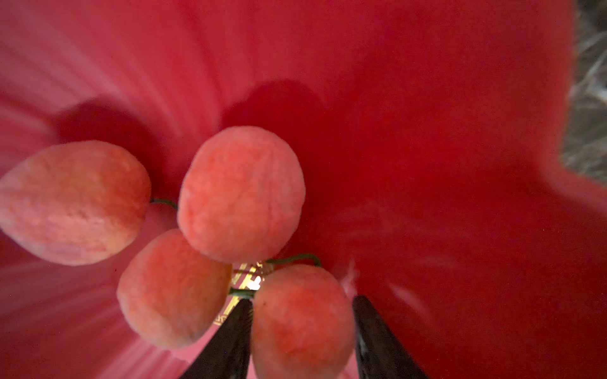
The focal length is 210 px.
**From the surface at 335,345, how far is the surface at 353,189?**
52mm

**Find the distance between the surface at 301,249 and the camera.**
97mm

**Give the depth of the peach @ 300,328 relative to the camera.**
75mm

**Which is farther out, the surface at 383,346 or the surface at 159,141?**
the surface at 159,141

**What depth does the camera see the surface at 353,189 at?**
77mm

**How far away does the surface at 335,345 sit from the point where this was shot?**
75mm

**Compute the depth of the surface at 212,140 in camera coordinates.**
61mm

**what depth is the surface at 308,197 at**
88mm

